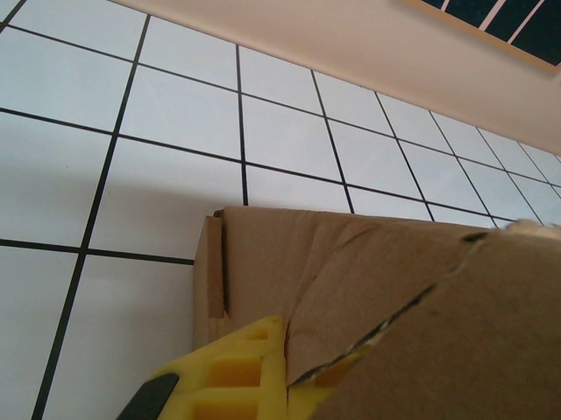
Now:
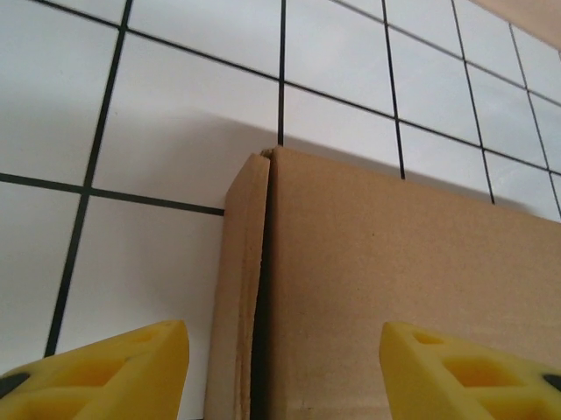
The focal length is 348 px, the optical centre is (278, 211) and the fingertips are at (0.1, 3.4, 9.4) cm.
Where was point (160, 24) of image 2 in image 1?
[145, 130]
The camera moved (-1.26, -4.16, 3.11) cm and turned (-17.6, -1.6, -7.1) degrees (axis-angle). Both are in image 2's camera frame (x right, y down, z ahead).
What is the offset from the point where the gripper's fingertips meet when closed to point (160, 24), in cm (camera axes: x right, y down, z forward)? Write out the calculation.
Match in image 1: (145, 130)
Lens distortion: small
Without the rotation = (145, 130) rotated by (17.6, 1.6, 7.1) degrees = (158, -12)
Parallax in y = -12 − 24 = -36 px
Pixels from centre = -12 − 211 = -223 px
Depth = (focal length × move down − pixels from centre × move ahead) ÷ parallax = (348 × (-4.16) − (-223) × 3.11) ÷ (-36) = (-1447.68 − (-693.53)) ÷ (-36) = -754.15 ÷ (-36) = 20.9 cm
Right of the camera = (x − centre x) × depth ÷ focal length = (160 − 278) × 20.9 ÷ 348 = -7.1 cm
Down from the camera = (y − centre y) × depth ÷ focal length = (24 − 211) × 20.9 ÷ 348 = -11.2 cm
From the fingertips = (right, down, depth) − fingertips = (-7.1, -11.2, 20.9) − (0.1, 3.4, 9.4) = (-7.2, -14.6, 11.5) cm
Between the fingers? no
